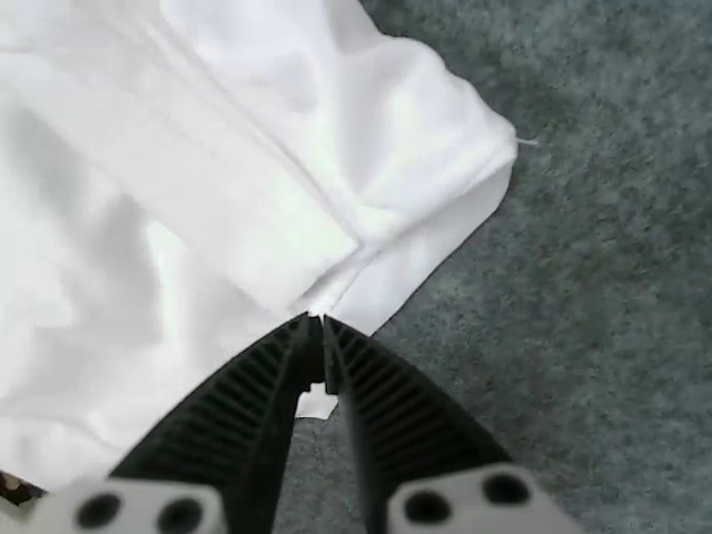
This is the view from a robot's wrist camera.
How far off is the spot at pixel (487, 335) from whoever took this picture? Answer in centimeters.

17.8 cm

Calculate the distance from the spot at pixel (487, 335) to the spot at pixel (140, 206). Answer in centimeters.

12.3 cm

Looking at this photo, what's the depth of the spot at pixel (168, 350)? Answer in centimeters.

19.2 cm

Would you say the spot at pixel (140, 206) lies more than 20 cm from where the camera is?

no

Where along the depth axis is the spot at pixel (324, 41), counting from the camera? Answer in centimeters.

12.3 cm

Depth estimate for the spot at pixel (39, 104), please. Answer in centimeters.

14.2 cm

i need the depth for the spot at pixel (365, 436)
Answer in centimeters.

9.3 cm

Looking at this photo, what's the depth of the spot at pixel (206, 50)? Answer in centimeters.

13.1 cm

